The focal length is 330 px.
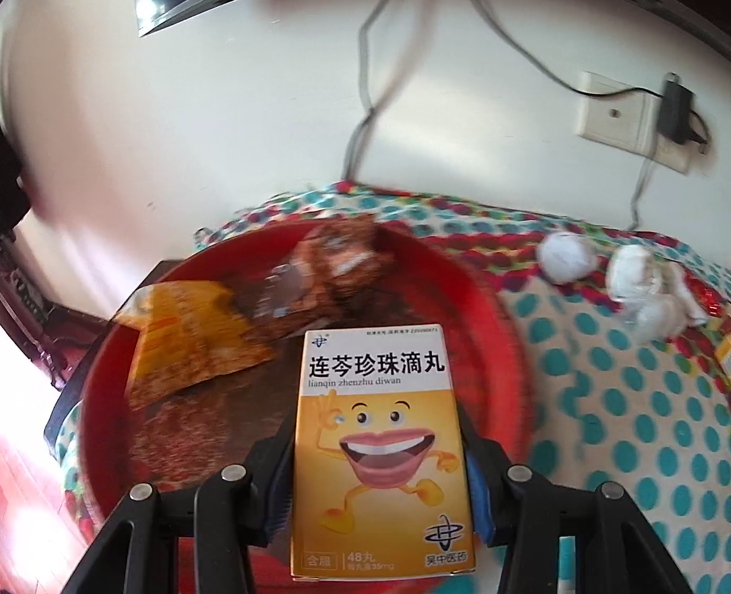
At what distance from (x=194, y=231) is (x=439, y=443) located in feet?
2.117

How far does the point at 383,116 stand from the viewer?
0.363 meters

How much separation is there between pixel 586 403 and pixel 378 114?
37.7 centimetres

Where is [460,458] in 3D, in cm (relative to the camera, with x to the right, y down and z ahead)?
(2.7, 4.6, 8.3)

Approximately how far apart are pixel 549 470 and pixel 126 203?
848mm

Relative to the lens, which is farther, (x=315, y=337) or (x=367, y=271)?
(x=367, y=271)

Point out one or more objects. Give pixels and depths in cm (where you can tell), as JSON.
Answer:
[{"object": "floor", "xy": [4, 370]}, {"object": "red tray", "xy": [510, 360], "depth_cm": 18.4}, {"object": "yellow medicine box", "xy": [379, 450], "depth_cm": 8.7}]

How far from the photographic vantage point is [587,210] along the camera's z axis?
0.353m

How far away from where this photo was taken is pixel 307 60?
0.328 m

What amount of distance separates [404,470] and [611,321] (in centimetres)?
26.5

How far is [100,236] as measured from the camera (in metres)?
0.693

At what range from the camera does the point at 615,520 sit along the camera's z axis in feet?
0.145

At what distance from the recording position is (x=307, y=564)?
0.066 metres

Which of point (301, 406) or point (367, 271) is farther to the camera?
point (367, 271)

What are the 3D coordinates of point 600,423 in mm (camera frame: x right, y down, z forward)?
(163, 85, 171)

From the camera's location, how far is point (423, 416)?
92 millimetres

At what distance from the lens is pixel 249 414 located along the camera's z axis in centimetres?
20.5

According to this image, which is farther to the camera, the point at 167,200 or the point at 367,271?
the point at 167,200
